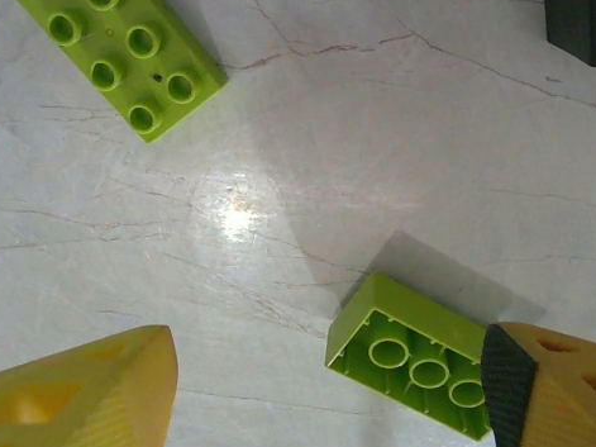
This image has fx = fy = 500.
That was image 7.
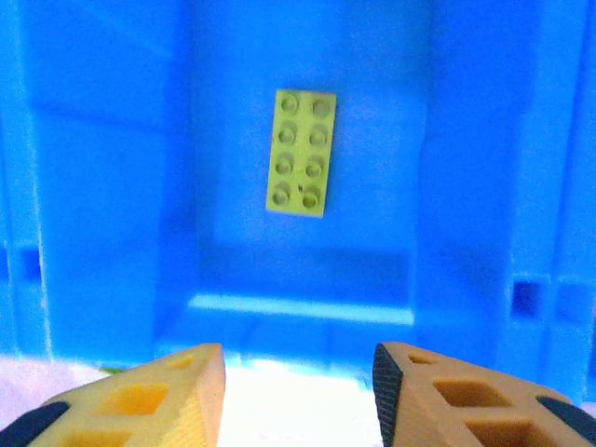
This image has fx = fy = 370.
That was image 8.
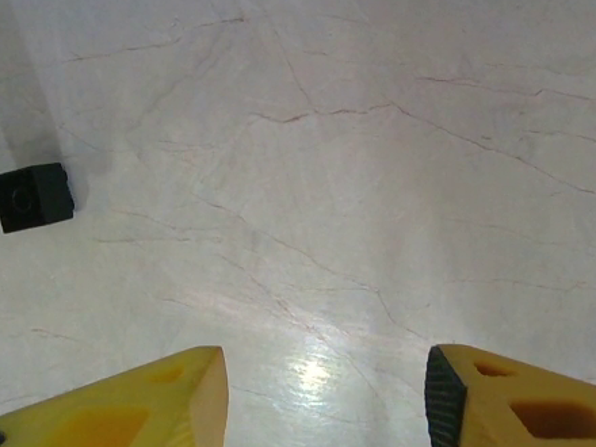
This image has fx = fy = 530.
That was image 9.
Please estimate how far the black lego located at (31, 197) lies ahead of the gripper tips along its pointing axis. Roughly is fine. 17 cm.
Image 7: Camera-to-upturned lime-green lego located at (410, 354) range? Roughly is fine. 17 cm.
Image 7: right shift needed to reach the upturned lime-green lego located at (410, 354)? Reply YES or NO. YES.
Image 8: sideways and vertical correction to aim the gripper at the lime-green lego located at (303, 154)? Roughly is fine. 0 cm to the right and 2 cm up.
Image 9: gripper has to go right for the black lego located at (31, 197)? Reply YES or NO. NO.
